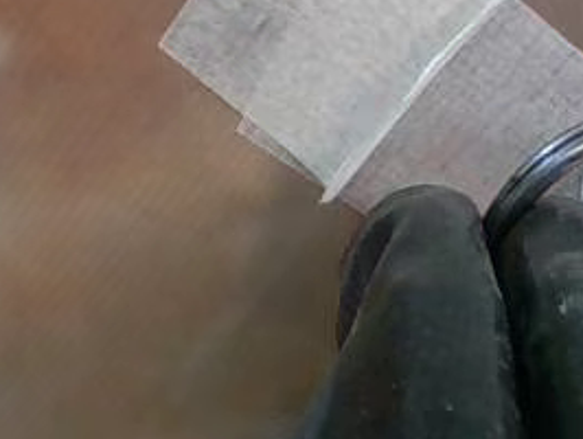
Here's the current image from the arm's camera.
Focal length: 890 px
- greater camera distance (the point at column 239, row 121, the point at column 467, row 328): the point at column 239, row 121
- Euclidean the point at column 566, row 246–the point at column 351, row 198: 4cm
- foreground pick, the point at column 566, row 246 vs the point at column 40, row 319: the point at column 566, row 246
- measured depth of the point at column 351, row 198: 12cm
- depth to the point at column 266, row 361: 13cm
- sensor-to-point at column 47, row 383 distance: 13cm
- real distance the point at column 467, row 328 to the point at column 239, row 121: 6cm
